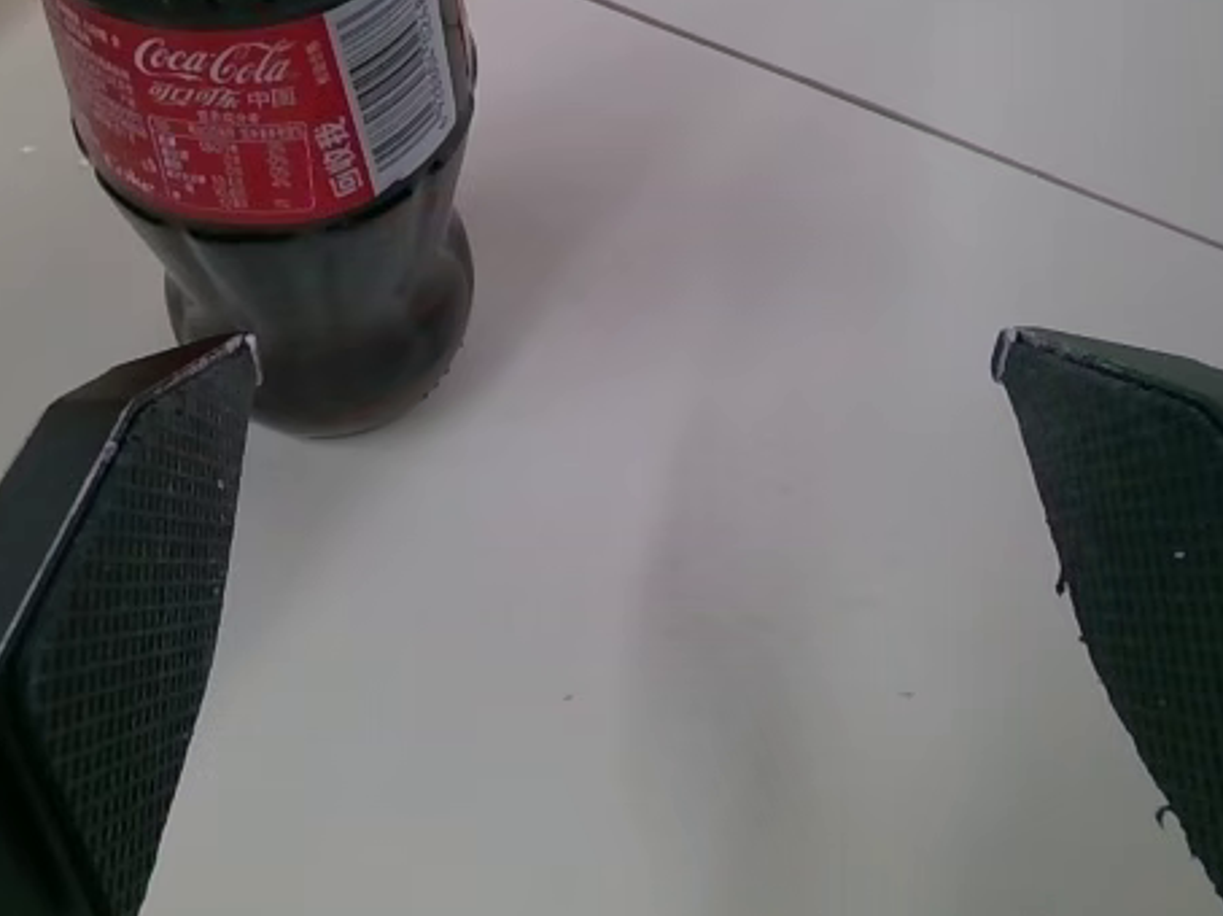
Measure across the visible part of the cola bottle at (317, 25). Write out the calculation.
Physical size ≈ 4.9 cm
Edges: (59, 62), (464, 4)
Size in the image = sqrt((464 - 59)^2 + (62 - 4)^2) = 409 px
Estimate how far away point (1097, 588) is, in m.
0.085
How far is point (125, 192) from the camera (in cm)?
13.8
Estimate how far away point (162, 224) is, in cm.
14.1
